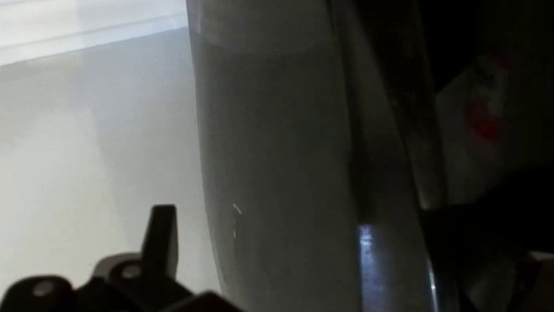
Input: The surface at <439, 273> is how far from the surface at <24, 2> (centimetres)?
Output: 34.0
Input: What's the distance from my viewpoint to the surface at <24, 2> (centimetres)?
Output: 35.3
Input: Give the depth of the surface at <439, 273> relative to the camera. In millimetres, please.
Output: 166
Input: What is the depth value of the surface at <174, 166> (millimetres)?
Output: 481
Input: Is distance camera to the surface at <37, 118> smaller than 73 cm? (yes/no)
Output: yes
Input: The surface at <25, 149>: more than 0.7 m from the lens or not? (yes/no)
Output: no
